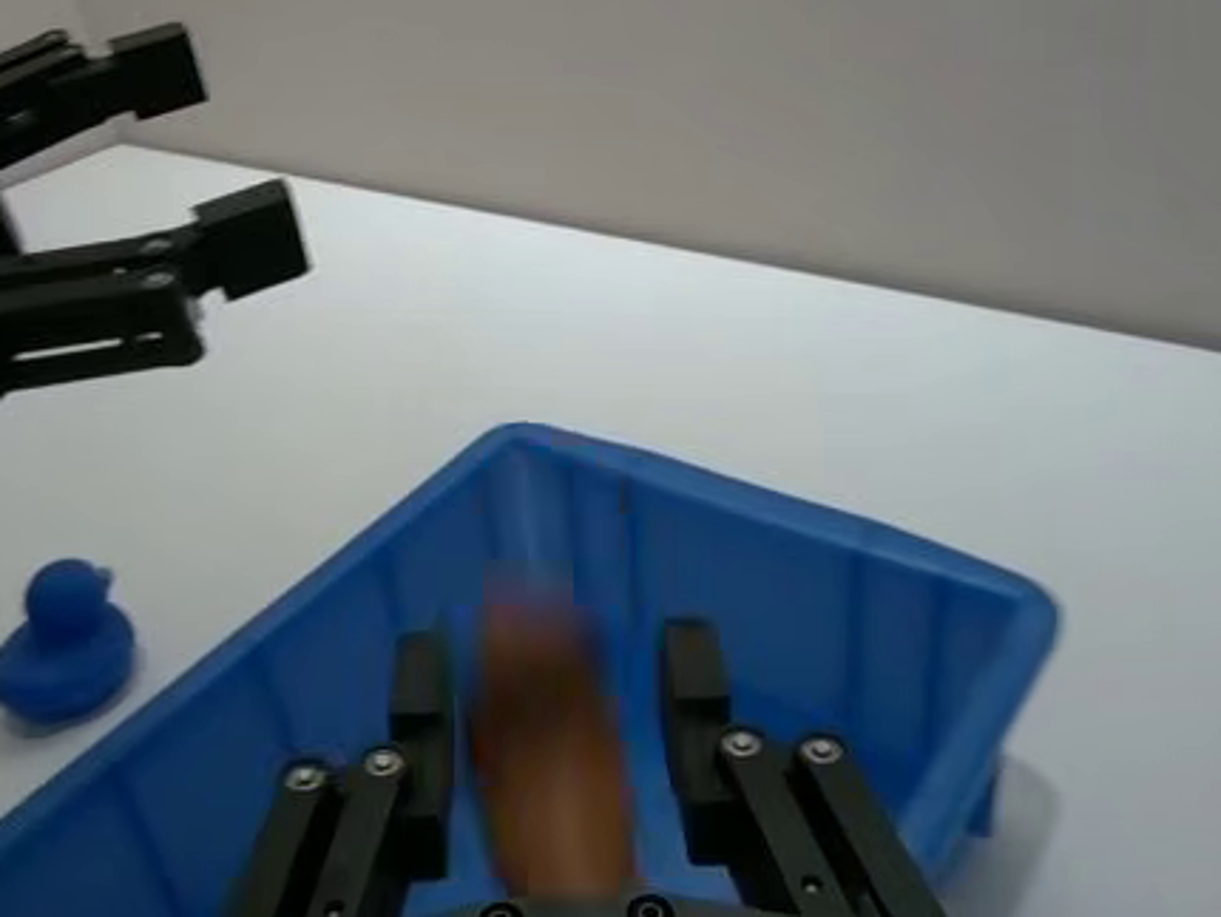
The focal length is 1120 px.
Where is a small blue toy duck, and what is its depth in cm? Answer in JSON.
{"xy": [61, 645], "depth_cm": 38.4}
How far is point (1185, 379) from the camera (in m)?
0.47
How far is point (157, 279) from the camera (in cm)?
20.1
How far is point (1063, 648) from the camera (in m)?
0.35
